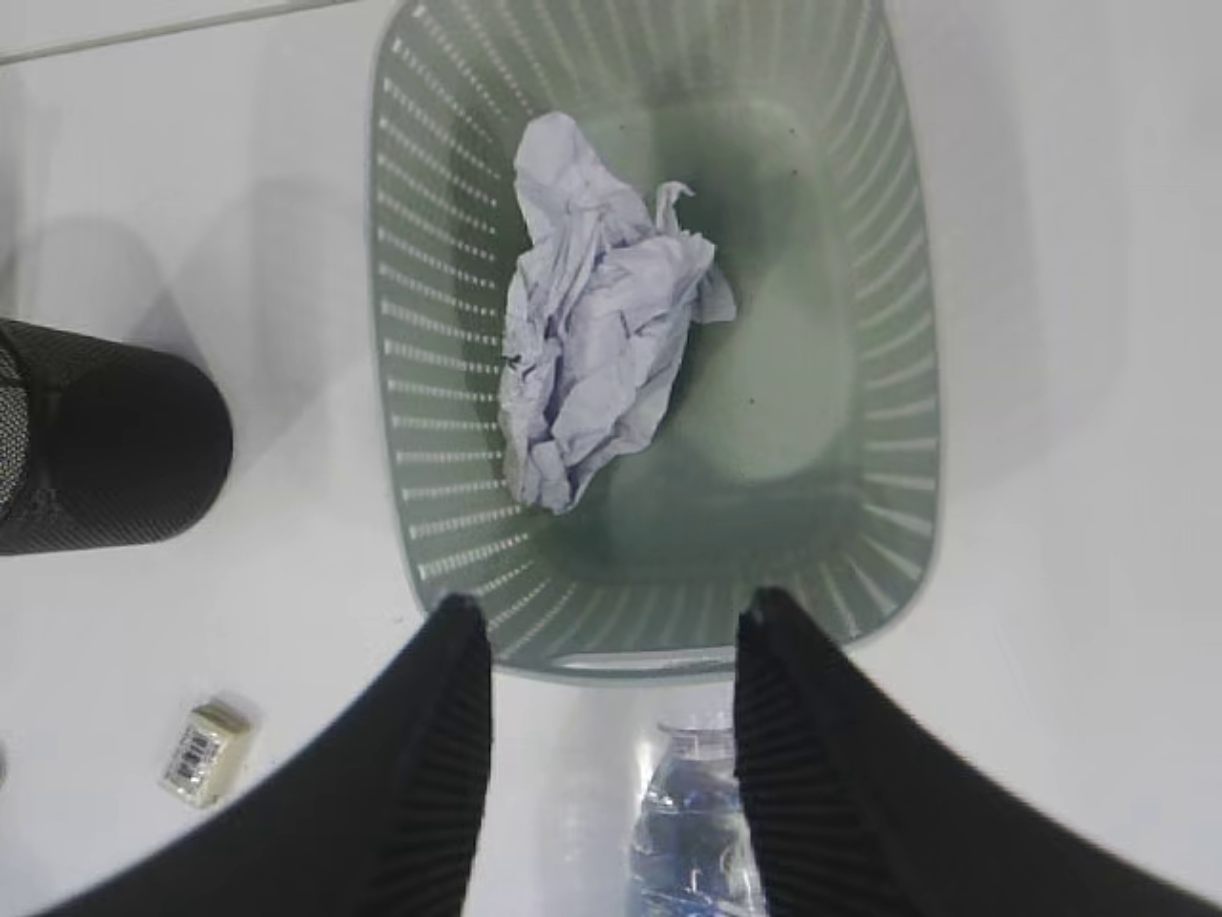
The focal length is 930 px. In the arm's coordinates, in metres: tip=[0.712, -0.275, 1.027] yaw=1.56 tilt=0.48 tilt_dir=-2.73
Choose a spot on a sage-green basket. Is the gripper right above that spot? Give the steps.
Sage-green basket: at (900, 383)
Spot straight below the gripper: (722, 493)
Gap right in the picture ~ 0.058 m
Gap up in the picture ~ 0.038 m
Picture right, in the arm's axes = (cos(yaw), sin(yaw)) = (cos(1.56), sin(1.56)) = (0.011, 1.000)
Picture up, in the arm's axes = (-sin(yaw), cos(yaw)) = (-1.000, 0.011)
Move = gap right * picture right + gap up * picture up = 0.058 * (0.011, 1.000) + 0.038 * (-1.000, 0.011) = (-0.037, 0.058) m
Goal = tip + move = (0.712, -0.275) + (-0.037, 0.058) = (0.675, -0.217) m
Length of the move = sqrt((-0.037)**2 + 0.058**2) = 0.069 m
Lined up (within 0.02 m)? 0.069 >= 0.02, so no
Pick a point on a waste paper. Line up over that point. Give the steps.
Waste paper: at (590, 337)
Spot straight below the gripper: (722, 493)
Gap right in the picture ~ -0.041 m
Gap up in the picture ~ 0.055 m
Picture right, in the arm's axes = (cos(yaw), sin(yaw)) = (cos(1.56), sin(1.56)) = (0.011, 1.000)
Picture up, in the arm's axes = (-sin(yaw), cos(yaw)) = (-1.000, 0.011)
Move = gap right * picture right + gap up * picture up = -0.041 * (0.011, 1.000) + 0.055 * (-1.000, 0.011) = (-0.055, -0.040) m
Goal = tip + move = (0.712, -0.275) + (-0.055, -0.040) = (0.657, -0.315) m
Length of the move = sqrt((-0.055)**2 + (-0.040)**2) = 0.068 m
Lined up already (within 0.02 m)? 0.068 >= 0.02, so no
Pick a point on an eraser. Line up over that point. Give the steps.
Eraser: at (207, 749)
Spot straight below the gripper: (722, 493)
Gap right in the picture ~ -0.196 m
Gap up in the picture ~ -0.098 m
Picture right, in the arm's axes = (cos(yaw), sin(yaw)) = (cos(1.56), sin(1.56)) = (0.011, 1.000)
Picture up, in the arm's axes = (-sin(yaw), cos(yaw)) = (-1.000, 0.011)
Move = gap right * picture right + gap up * picture up = -0.196 * (0.011, 1.000) + (-0.098) * (-1.000, 0.011) = (0.096, -0.197) m
Goal = tip + move = (0.712, -0.275) + (0.096, -0.197) = (0.808, -0.472) m
Length of the move = sqrt(0.096**2 + (-0.197)**2) = 0.219 m
Lined up already (within 0.02 m)? 0.219 >= 0.02, so no
